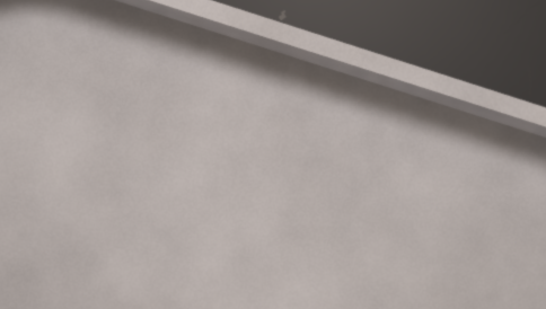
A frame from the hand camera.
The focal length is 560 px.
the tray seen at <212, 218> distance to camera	20 cm.
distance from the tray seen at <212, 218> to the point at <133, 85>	6 cm.
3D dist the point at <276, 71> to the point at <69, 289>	11 cm.
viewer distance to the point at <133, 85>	20 cm.
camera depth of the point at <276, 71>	20 cm.
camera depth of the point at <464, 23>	21 cm.
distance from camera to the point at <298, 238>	20 cm.
